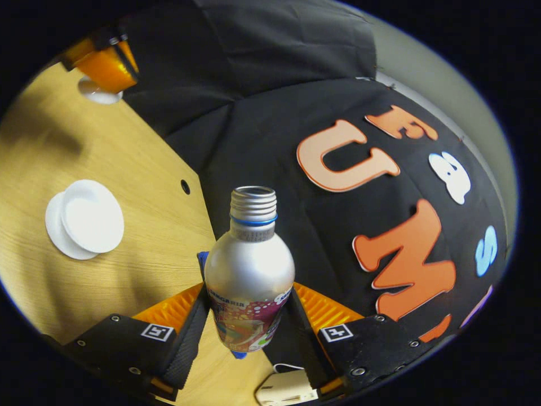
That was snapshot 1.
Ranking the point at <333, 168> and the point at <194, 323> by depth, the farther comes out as the point at <333, 168>.
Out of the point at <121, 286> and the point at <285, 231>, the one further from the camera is the point at <285, 231>.
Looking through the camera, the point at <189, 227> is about 44 centimetres away.
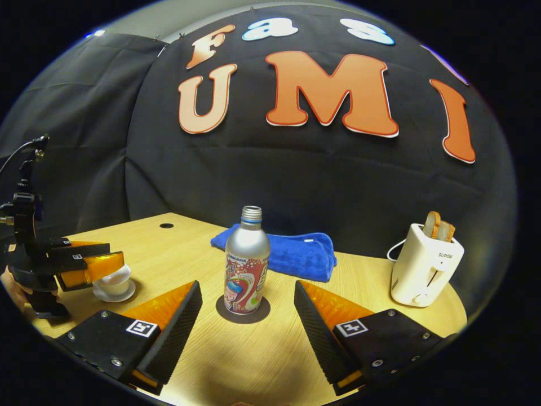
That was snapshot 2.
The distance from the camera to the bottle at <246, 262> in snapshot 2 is 21 centimetres.
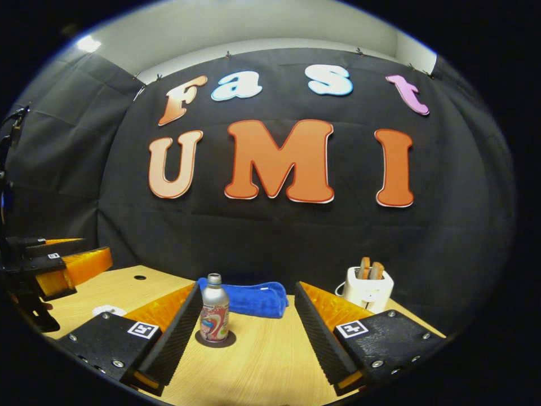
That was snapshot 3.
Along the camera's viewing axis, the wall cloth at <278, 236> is 55 centimetres out.
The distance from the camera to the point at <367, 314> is 8 centimetres.
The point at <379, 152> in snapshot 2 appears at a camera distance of 37 centimetres.
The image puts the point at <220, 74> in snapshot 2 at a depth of 46 centimetres.
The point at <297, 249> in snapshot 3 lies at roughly 54 centimetres from the camera.
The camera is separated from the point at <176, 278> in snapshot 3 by 59 centimetres.
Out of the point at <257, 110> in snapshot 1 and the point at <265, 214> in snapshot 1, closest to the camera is the point at <265, 214> in snapshot 1.
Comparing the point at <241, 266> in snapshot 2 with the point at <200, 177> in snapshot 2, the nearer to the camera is the point at <241, 266> in snapshot 2.
